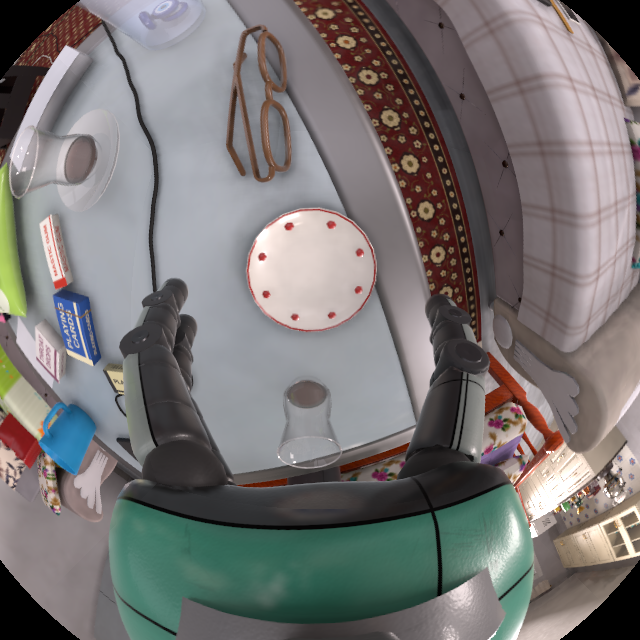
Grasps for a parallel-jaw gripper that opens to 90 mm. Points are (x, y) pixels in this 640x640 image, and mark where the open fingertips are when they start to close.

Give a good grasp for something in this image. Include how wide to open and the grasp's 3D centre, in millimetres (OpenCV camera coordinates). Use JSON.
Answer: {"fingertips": [[220, 109], [300, 101]], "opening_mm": 60, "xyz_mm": [-44, -157, 122]}

